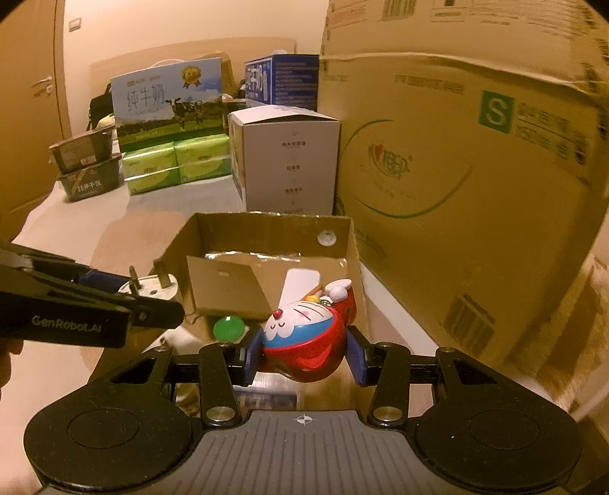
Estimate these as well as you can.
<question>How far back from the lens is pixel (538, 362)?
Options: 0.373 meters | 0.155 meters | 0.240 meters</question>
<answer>0.240 meters</answer>
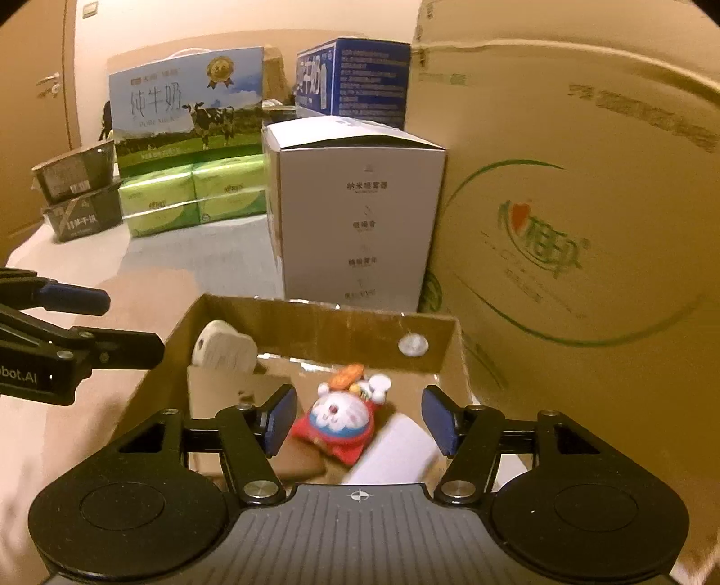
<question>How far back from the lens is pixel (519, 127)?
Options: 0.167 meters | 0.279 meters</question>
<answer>0.167 meters</answer>
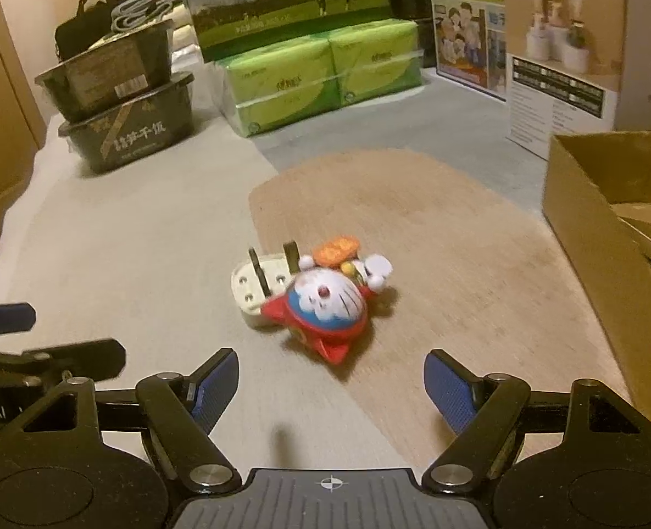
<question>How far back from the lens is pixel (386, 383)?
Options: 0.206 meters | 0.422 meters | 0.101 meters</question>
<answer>0.206 meters</answer>
